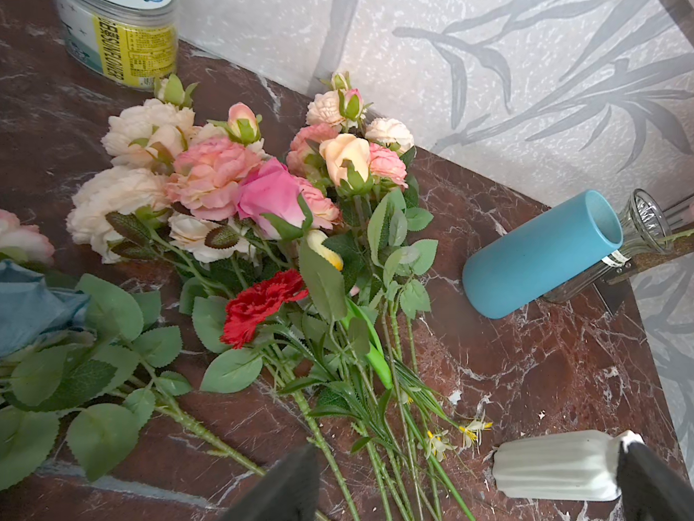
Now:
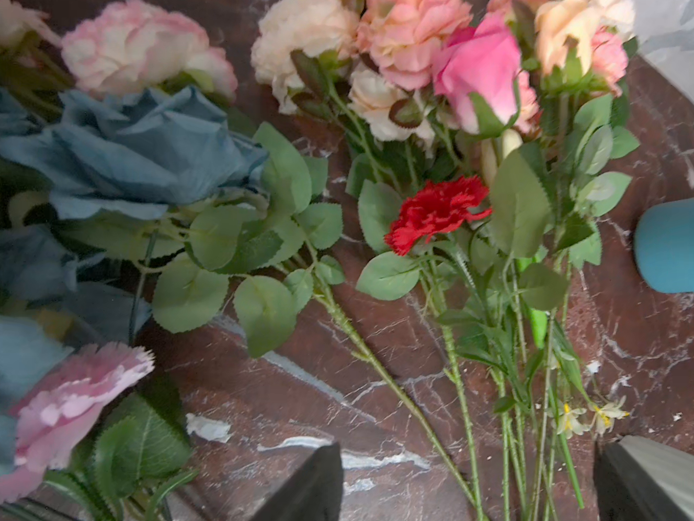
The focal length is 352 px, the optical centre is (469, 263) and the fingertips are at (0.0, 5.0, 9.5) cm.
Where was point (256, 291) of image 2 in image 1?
[92, 421]
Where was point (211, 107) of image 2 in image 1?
[27, 272]
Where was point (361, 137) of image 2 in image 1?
[188, 264]
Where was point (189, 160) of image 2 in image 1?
[6, 316]
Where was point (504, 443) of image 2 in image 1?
[380, 486]
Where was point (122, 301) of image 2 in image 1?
out of view
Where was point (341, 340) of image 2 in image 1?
[197, 446]
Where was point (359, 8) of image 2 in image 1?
[169, 171]
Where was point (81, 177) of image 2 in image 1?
out of view
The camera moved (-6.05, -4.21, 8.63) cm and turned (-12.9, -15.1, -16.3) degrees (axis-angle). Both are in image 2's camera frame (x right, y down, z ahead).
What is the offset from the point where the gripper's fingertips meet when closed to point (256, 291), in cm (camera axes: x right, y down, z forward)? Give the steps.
Same point in image 1: (92, 421)
Lens distortion: small, but non-square pixels can throw off triangulation
Depth ≈ 21.4 cm
Right of the camera = (x - centre x) · depth / focal length = (256 - 469) · 21.4 / 352 = -12.9 cm
Down from the camera = (y - centre y) · depth / focal length = (291 - 263) · 21.4 / 352 = 1.7 cm
From the fingertips = (right, down, depth) - fingertips = (-12.9, 1.7, 21.4) - (0.0, 5.0, 9.5) = (-12.9, -3.3, 11.9) cm
Between the fingers? no
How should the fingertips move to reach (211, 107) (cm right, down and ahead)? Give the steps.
Same point in image 1: (27, 272)
Lens distortion: small
With the camera's turn undone = (27, 272) rotated by (12.9, 15.1, 16.3) degrees = (216, 109)
Disparity in x = 216 - 211 = 5 px, too small to triangulate
Depth ≈ 16.8 cm
Right of the camera ≈ -12.4 cm
Down from the camera ≈ -7.0 cm
From the fingertips = (right, down, depth) - fingertips = (-12.4, -7.0, 16.8) - (0.0, 5.0, 9.5) = (-12.4, -12.0, 7.3) cm
Between the fingers? no
